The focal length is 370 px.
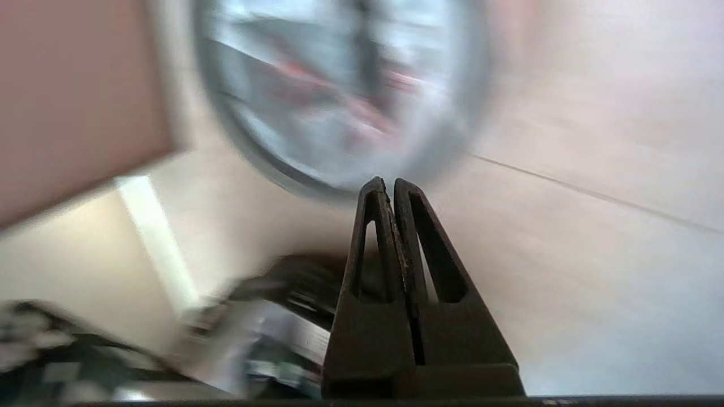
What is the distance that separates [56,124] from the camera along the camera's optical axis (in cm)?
54.9

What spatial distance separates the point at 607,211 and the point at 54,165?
841 mm

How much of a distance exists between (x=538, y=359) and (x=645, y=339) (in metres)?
0.180

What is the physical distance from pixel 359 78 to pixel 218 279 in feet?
2.726

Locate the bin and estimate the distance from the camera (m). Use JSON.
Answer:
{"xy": [254, 146], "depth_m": 0.372}

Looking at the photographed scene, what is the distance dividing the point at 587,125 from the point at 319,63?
34.9 cm

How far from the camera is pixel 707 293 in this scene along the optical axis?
49.8cm

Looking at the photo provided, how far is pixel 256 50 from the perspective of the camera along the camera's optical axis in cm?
33.2

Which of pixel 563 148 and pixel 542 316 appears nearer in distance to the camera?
pixel 563 148

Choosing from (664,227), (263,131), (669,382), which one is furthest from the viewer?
(669,382)

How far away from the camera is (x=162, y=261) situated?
1055mm

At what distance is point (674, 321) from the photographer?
53.5 centimetres

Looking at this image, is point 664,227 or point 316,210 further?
point 316,210

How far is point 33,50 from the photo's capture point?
496mm

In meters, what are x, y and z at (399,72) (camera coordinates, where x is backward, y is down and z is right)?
(-0.390, -0.143, 0.038)

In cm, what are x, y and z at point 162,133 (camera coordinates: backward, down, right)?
(-72.0, -14.2, -40.4)

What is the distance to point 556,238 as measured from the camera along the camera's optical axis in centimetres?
55.4

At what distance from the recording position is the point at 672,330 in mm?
544
